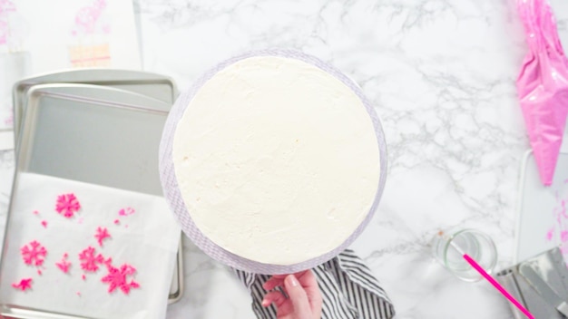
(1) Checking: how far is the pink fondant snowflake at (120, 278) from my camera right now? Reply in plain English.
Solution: The pink fondant snowflake at (120, 278) sits 102.5 cm from the camera.
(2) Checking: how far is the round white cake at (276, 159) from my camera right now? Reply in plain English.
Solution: The round white cake at (276, 159) sits 83.6 cm from the camera.
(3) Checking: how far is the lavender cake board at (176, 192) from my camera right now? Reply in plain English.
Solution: The lavender cake board at (176, 192) sits 85.5 cm from the camera.
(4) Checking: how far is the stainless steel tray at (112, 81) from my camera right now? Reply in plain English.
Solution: The stainless steel tray at (112, 81) sits 106.2 cm from the camera.
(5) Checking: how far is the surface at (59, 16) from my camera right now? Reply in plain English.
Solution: The surface at (59, 16) sits 108.3 cm from the camera.
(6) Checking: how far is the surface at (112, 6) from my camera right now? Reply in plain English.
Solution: The surface at (112, 6) sits 109.1 cm from the camera.
